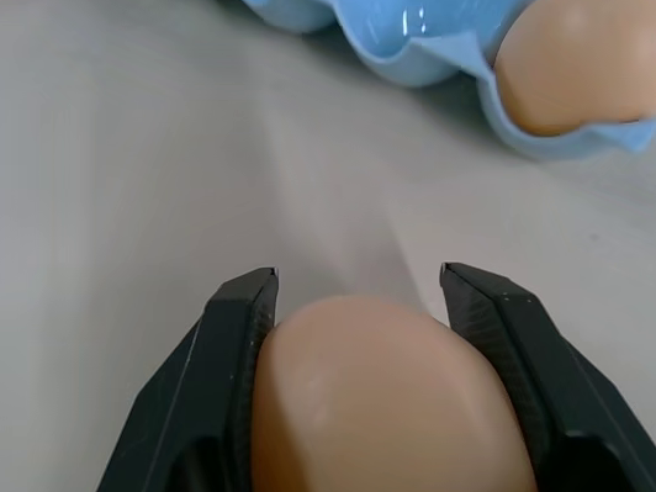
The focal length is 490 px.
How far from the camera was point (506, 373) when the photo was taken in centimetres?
6.9

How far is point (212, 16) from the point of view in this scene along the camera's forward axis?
18.1 cm

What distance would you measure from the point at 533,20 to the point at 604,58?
0.019 metres

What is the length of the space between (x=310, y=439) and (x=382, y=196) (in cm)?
8.3

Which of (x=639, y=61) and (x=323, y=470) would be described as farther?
(x=639, y=61)

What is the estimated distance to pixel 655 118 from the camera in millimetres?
115

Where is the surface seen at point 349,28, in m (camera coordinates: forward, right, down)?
(0.137, 0.006, -0.062)

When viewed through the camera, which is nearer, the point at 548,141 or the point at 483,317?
the point at 483,317

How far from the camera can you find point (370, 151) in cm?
14.3

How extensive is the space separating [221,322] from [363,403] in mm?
24

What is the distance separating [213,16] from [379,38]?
7.0 cm

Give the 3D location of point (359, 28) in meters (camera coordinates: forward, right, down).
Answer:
(0.143, 0.009, -0.064)

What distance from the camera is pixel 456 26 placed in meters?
0.143

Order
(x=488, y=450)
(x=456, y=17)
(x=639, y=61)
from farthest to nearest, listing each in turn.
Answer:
1. (x=456, y=17)
2. (x=639, y=61)
3. (x=488, y=450)

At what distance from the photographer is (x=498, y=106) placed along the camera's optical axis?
124 mm

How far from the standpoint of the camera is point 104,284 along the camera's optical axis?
0.125 m

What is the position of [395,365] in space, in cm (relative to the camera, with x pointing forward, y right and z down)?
(6.7, 0.9, 1.6)

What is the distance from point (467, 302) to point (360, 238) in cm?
4.8

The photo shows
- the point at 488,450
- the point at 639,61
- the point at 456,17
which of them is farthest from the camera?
the point at 456,17

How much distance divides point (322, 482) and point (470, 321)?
37 mm

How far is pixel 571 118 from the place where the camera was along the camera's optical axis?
11.7 centimetres

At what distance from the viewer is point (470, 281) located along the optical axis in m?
0.084
